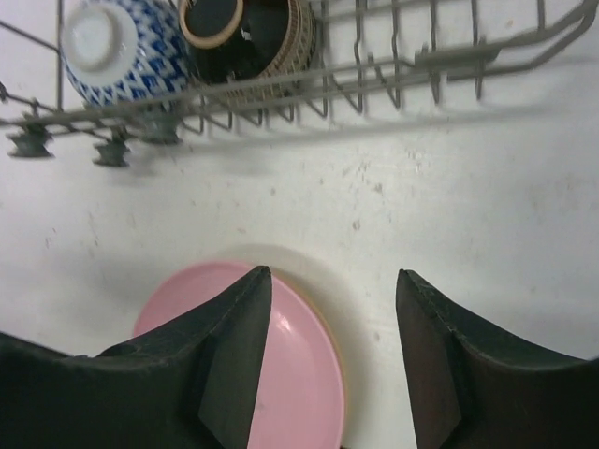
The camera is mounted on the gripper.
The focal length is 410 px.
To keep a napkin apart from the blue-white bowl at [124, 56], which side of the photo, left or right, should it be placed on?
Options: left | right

right

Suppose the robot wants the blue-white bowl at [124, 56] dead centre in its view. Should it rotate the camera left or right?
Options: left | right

left

